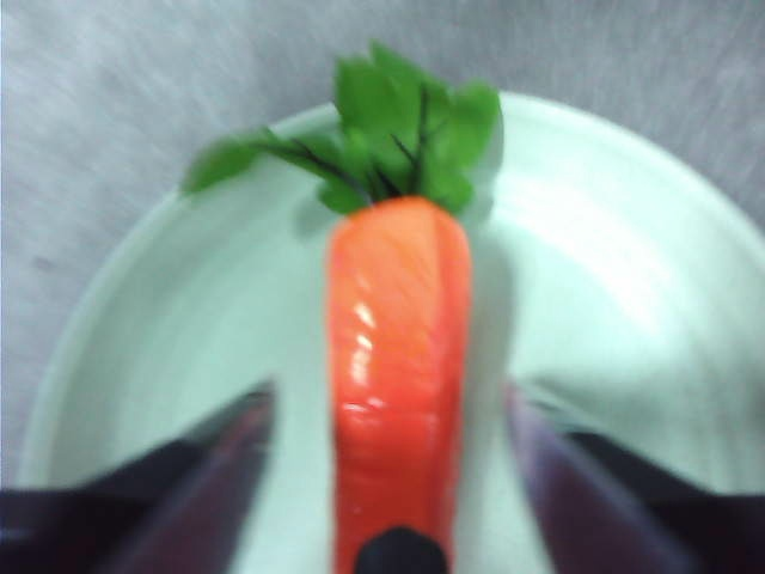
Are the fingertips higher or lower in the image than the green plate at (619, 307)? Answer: Lower.
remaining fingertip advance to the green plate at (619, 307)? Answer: Around 20 millimetres.
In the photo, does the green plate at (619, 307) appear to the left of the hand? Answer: Nope.
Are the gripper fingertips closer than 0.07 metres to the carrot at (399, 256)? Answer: Yep.
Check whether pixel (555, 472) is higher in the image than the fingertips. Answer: Nope.
